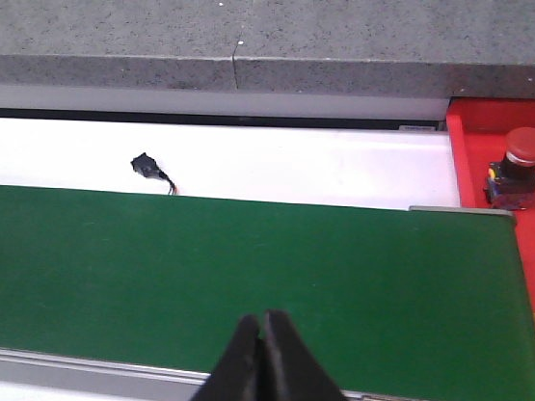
**The red button located at column 532, row 145, relative to the gripper: left side or right side?**
right

**How much does the wrist need to advance for the fingertips to be even with the red button located at column 532, row 145 (inches)? Number only.**
11.1

